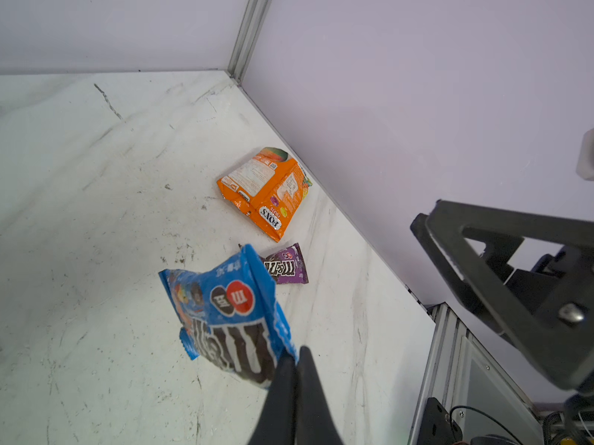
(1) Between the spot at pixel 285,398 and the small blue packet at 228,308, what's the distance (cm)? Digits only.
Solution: 4.5
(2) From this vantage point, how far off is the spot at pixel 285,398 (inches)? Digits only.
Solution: 2.7
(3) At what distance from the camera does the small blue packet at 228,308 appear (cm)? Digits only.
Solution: 10.5
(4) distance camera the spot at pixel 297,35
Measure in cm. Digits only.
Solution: 52.7
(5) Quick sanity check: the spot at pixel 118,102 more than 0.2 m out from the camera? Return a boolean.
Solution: true
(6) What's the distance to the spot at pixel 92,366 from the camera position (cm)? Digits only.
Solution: 23.8
